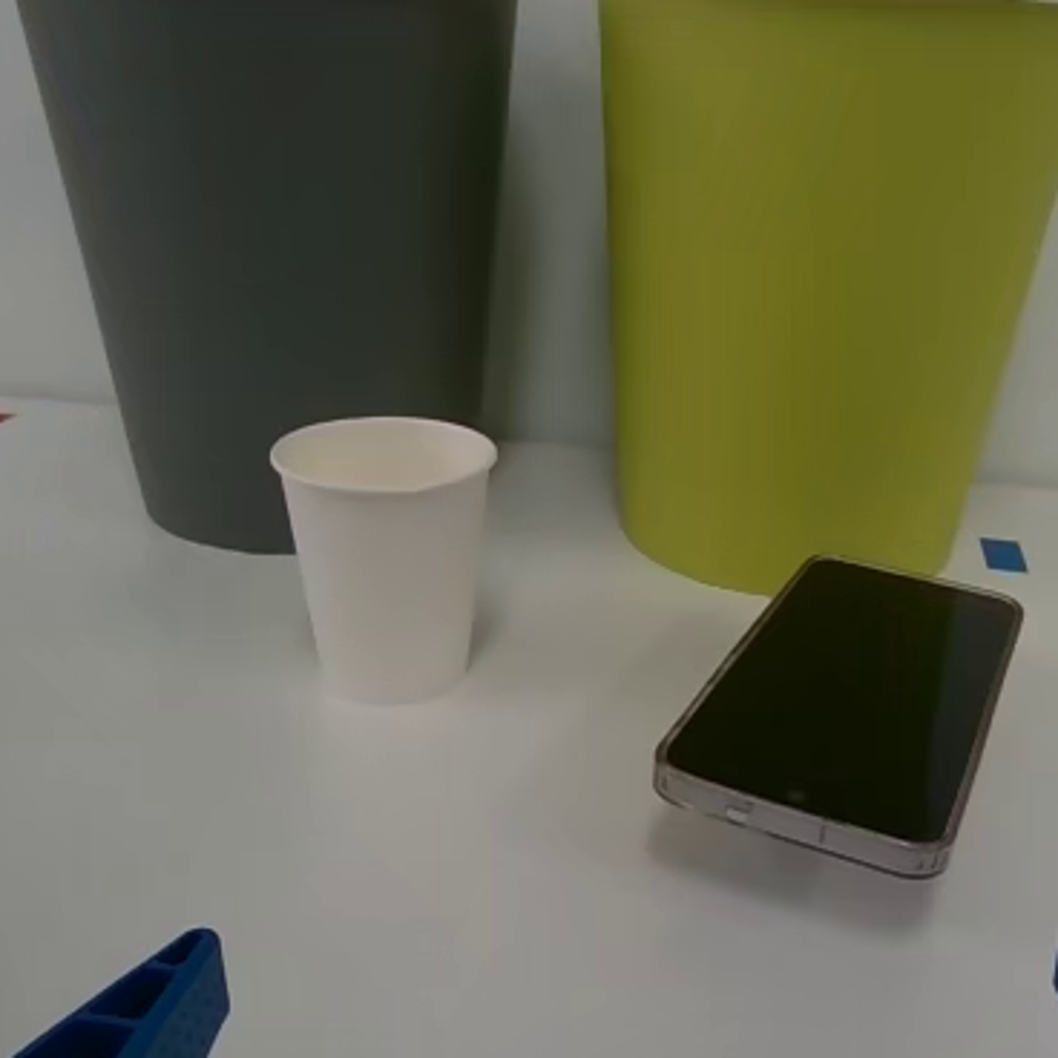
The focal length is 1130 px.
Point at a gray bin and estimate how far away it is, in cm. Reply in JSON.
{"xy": [257, 196], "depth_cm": 40.5}
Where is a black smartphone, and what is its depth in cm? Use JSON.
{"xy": [863, 714], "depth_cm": 32.5}
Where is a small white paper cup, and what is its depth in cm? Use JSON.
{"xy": [386, 536], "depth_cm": 34.9}
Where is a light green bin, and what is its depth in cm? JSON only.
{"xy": [820, 260], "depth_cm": 40.6}
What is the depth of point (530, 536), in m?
0.527
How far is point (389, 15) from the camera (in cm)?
38.5
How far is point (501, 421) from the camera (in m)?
0.640
